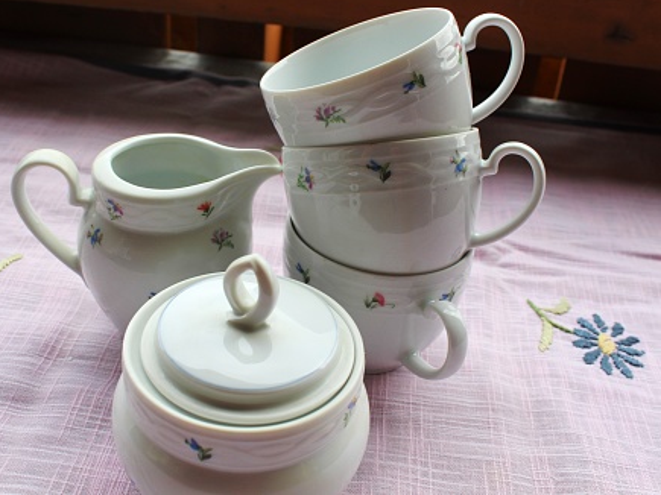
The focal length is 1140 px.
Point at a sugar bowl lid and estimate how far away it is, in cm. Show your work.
Position in the image: (246, 346)
Edges: (140, 345), (354, 348)
Size in pixels = sqrt((354 - 140)^2 + (348 - 345)^2) = 214 px
Actual size ≈ 7.9 cm
Depth = focal length * actual size / size in pixels = 1140 * 7.9 / 214 = 42.1 cm
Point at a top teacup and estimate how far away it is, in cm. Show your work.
Position in the image: (386, 81)
Edges: (268, 105), (523, 50)
Size in pixels = sqrt((523 - 268)^2 + (105 - 50)^2) = 261 px
Actual size ≈ 10.7 cm
Depth = focal length * actual size / size in pixels = 1140 * 10.7 / 261 = 46.7 cm
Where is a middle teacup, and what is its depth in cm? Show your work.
Position in the image: (398, 199)
Edges: (289, 205), (544, 187)
Size in pixels = sqrt((544 - 289)^2 + (205 - 187)^2) = 256 px
Actual size ≈ 10.6 cm
Depth = focal length * actual size / size in pixels = 1140 * 10.6 / 256 = 47.2 cm
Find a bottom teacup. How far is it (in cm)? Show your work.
Position in the image: (391, 307)
Edges: (283, 251), (467, 346)
Size in pixels = sqrt((467 - 283)^2 + (346 - 251)^2) = 207 px
Actual size ≈ 9.0 cm
Depth = focal length * actual size / size in pixels = 1140 * 9.0 / 207 = 49.6 cm
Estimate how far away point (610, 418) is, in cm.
52.0
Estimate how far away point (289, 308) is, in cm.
44.4
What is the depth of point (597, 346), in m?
0.565
